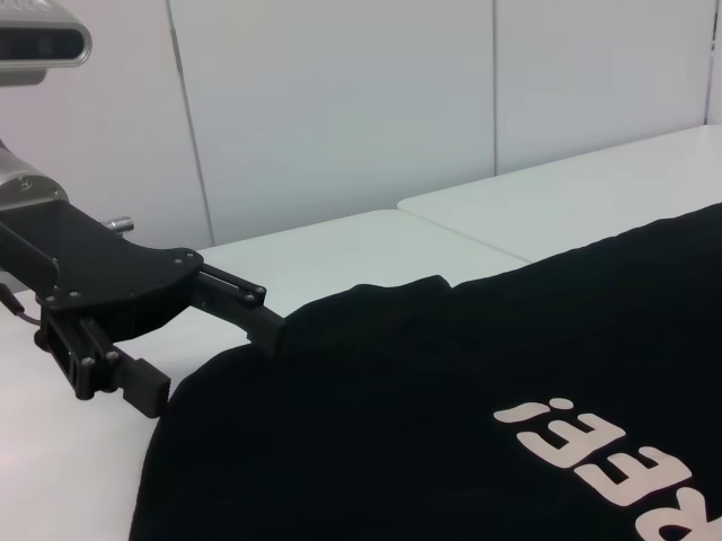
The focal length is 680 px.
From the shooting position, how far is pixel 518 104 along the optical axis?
950mm

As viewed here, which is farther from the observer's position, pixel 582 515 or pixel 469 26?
pixel 469 26

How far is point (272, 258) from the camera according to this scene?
2.359 ft

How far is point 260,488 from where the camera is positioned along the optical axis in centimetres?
36.7

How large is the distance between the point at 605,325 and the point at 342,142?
46.0cm

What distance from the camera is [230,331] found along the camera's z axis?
22.20 inches

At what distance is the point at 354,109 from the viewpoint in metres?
0.86

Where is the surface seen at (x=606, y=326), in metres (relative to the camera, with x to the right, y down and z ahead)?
(0.176, 0.040, 0.506)

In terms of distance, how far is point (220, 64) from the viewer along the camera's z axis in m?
0.78

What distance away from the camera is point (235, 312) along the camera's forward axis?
1.352ft

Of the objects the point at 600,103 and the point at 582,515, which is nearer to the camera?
the point at 582,515

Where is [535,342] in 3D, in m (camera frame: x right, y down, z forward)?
(0.120, 0.050, 0.492)

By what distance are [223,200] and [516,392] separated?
505 mm

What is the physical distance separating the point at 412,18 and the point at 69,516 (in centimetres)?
69.0

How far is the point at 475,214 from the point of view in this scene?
2.617 feet

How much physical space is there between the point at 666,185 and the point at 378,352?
0.52m

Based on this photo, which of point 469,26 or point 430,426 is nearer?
point 430,426
